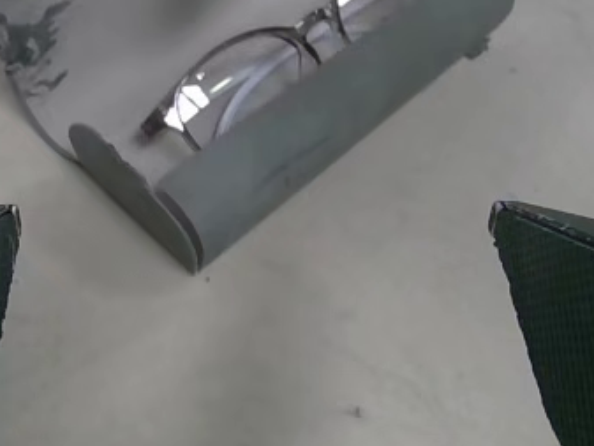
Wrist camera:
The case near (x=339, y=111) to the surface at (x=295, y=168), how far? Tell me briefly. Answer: 0.025 m or so.
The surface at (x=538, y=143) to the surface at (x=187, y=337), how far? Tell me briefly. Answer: 0.131 m or so.
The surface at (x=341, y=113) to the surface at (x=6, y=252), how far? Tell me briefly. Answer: 0.141 m or so.
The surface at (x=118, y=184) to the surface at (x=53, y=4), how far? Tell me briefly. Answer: 0.075 m or so.
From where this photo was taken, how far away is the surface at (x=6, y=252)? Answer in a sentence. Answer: The surface at (x=6, y=252) sits about 0.095 m away.
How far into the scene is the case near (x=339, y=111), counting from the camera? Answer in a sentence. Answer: The case near (x=339, y=111) sits about 0.218 m away.
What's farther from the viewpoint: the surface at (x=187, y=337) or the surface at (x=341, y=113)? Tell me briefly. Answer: Looks like the surface at (x=341, y=113).
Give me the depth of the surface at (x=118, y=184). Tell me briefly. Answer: Roughly 0.202 m.
